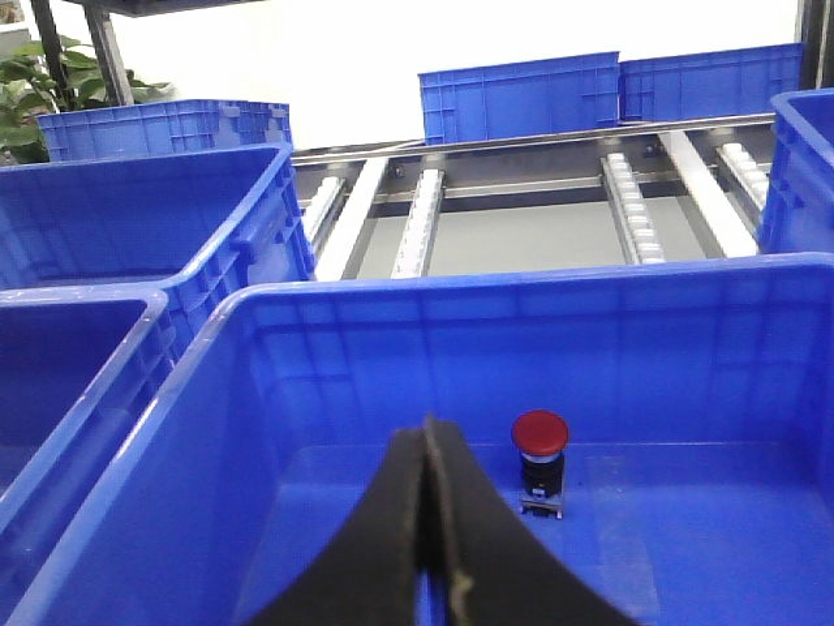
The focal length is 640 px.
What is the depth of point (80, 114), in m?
1.57
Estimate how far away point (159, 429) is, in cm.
36.7
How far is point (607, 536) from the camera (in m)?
0.45
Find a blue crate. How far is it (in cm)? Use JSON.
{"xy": [175, 127], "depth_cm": 155.3}
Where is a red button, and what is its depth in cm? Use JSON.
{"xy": [540, 431], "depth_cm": 43.7}
